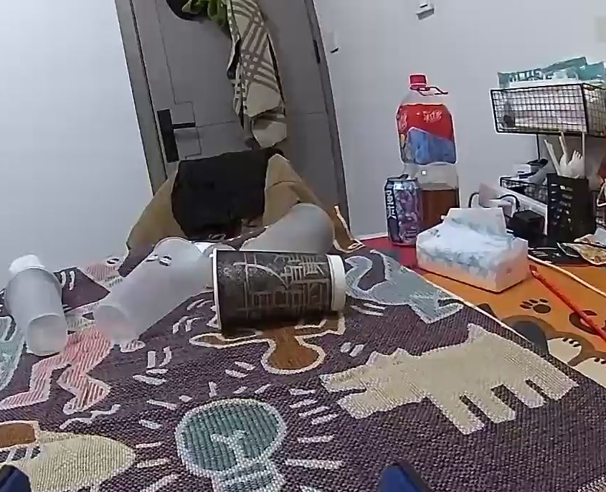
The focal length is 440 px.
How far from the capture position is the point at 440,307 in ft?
1.529

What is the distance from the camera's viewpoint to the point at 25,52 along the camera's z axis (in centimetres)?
156.4

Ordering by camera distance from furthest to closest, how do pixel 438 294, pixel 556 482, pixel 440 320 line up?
pixel 438 294, pixel 440 320, pixel 556 482

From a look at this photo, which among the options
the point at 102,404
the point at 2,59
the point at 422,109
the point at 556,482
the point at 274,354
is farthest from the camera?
the point at 2,59

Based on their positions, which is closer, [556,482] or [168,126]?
[556,482]

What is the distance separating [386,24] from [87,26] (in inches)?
49.19

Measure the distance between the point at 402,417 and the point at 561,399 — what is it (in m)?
0.138

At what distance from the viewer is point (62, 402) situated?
1.104 ft

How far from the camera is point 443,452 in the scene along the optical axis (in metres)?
0.258

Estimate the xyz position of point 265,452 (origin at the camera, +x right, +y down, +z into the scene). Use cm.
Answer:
(-2.2, 13.8, 27.3)

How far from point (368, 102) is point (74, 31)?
1304 millimetres

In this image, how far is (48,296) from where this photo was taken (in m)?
0.488

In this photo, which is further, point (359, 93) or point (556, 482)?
point (359, 93)

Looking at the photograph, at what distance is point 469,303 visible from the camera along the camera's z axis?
1.672 feet

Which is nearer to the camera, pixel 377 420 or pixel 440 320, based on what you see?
pixel 377 420

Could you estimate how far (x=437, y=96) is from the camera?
0.771m

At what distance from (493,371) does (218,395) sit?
23.7cm

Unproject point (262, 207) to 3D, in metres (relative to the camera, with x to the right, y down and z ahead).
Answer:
(-0.107, -0.105, 1.206)

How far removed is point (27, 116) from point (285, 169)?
50.10 inches

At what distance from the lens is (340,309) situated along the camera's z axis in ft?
1.641

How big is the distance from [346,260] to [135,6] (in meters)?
1.705

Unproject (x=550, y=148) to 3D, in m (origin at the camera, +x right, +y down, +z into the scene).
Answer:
(0.488, -0.210, 0.751)

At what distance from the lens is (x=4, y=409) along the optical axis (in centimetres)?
33.2
